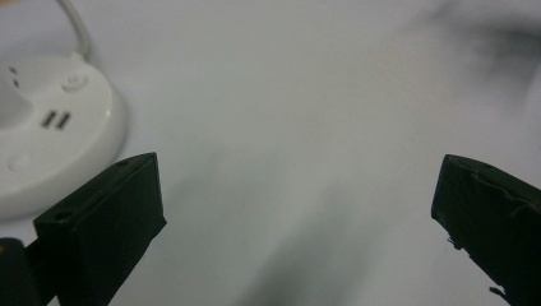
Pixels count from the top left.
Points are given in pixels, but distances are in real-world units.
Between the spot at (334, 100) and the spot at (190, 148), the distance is 126 mm.
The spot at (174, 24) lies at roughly 279 mm from the camera.
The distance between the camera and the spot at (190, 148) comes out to 200 mm.
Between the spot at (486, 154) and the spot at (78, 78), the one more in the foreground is the spot at (78, 78).
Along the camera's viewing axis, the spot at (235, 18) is 293 mm out.
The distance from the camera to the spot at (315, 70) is 257 mm.
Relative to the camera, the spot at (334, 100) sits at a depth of 237 mm.
